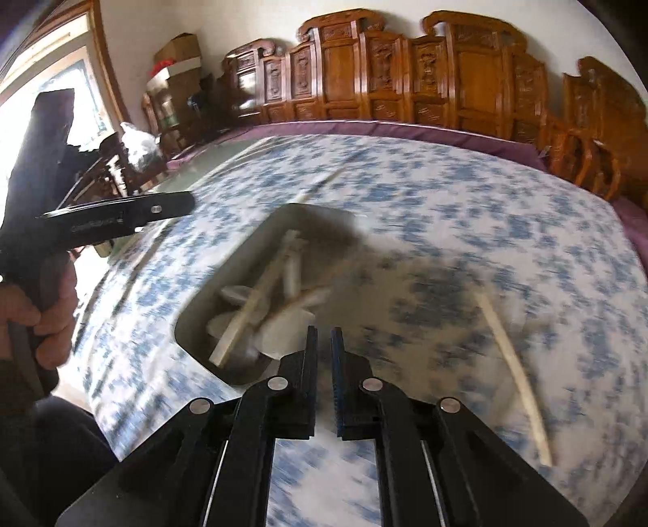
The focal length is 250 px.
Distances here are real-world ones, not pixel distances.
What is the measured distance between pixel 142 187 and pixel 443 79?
191.6 centimetres

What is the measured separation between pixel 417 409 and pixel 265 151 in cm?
70.5

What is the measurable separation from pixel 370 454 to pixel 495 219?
346 millimetres

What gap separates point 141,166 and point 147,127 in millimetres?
400

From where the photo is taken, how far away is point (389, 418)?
0.196ft

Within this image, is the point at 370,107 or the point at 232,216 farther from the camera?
the point at 370,107

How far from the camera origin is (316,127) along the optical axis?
3.695ft

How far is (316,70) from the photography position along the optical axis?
3.619 feet

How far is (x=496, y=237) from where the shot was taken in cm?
28.1

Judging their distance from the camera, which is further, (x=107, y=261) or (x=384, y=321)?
(x=107, y=261)

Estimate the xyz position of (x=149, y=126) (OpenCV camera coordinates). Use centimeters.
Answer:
(-137.0, -110.1, 140.0)

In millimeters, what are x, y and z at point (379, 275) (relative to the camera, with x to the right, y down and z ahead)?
(61, 13, 272)

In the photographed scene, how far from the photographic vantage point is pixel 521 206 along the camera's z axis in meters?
0.319

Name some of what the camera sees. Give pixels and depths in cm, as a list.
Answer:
- pale chopstick (253,302): 24.3 cm
- grey metal tray (190,325): 21.5 cm

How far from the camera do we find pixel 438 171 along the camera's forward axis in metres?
0.419

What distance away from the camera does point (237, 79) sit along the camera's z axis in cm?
136.3

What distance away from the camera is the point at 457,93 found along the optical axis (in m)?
0.833

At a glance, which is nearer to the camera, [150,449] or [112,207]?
[150,449]
